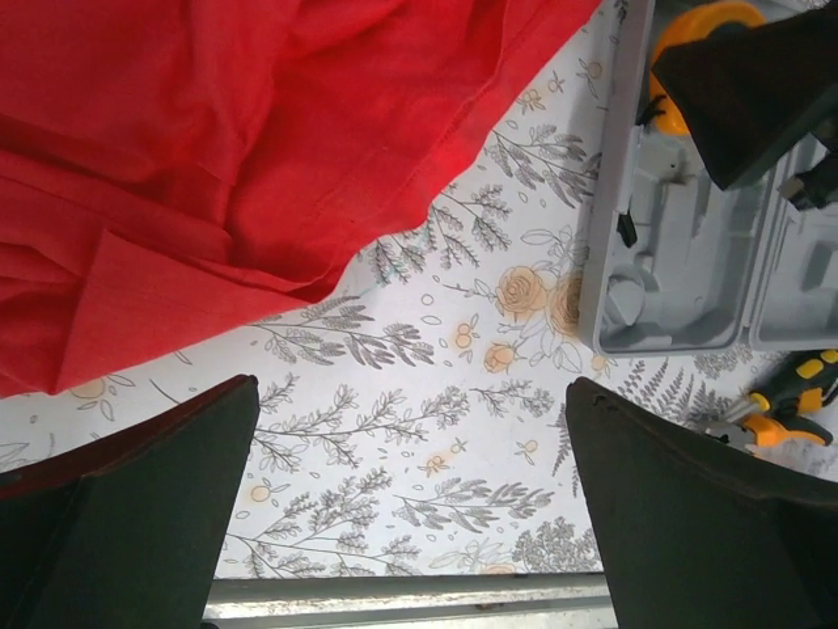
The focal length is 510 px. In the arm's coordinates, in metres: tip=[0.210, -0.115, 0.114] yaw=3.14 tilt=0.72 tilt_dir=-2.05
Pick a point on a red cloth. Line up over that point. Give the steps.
Red cloth: at (204, 153)
Going straight down, the gripper lands at: (330, 309)
Gap right in the picture ~ -0.050 m
Gap up in the picture ~ 0.068 m
Picture right, in the arm's axes = (cos(yaw), sin(yaw)) = (cos(3.14), sin(3.14)) = (-1.000, 0.002)
Picture up, in the arm's axes = (-sin(yaw), cos(yaw)) = (-0.002, -1.000)
Move = gap right * picture right + gap up * picture up = -0.050 * (-1.000, 0.002) + 0.068 * (-0.002, -1.000) = (0.050, -0.068) m
Goal = tip + move = (0.210, -0.115) + (0.050, -0.068) = (0.260, -0.183) m
Distance to move = sqrt(0.050**2 + (-0.068)**2) = 0.084 m
Lined up before the move (within 0.02 m)? 0.084 >= 0.02, so no
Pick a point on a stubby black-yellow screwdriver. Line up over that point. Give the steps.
Stubby black-yellow screwdriver: at (795, 389)
Going straight down, the gripper lands at: (330, 309)
Gap right in the picture ~ 0.336 m
Gap up in the picture ~ -0.085 m
Picture right, in the arm's axes = (cos(yaw), sin(yaw)) = (cos(3.14), sin(3.14)) = (-1.000, 0.002)
Picture up, in the arm's axes = (-sin(yaw), cos(yaw)) = (-0.002, -1.000)
Move = gap right * picture right + gap up * picture up = 0.336 * (-1.000, 0.002) + (-0.085) * (-0.002, -1.000) = (-0.336, 0.086) m
Goal = tip + move = (0.210, -0.115) + (-0.336, 0.086) = (-0.126, -0.029) m
Distance to move = sqrt((-0.336)**2 + 0.086**2) = 0.347 m
Lined up before the move (within 0.02 m)? 0.347 >= 0.02, so no
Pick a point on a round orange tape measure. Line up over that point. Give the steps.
Round orange tape measure: at (690, 32)
Going straight down, the gripper lands at: (330, 309)
Gap right in the picture ~ 0.164 m
Gap up in the picture ~ 0.127 m
Picture right, in the arm's axes = (cos(yaw), sin(yaw)) = (cos(3.14), sin(3.14)) = (-1.000, 0.002)
Picture up, in the arm's axes = (-sin(yaw), cos(yaw)) = (-0.002, -1.000)
Move = gap right * picture right + gap up * picture up = 0.164 * (-1.000, 0.002) + 0.127 * (-0.002, -1.000) = (-0.164, -0.127) m
Goal = tip + move = (0.210, -0.115) + (-0.164, -0.127) = (0.046, -0.242) m
Distance to move = sqrt((-0.164)**2 + (-0.127)**2) = 0.207 m
Lined up before the move (within 0.02 m)? 0.207 >= 0.02, so no
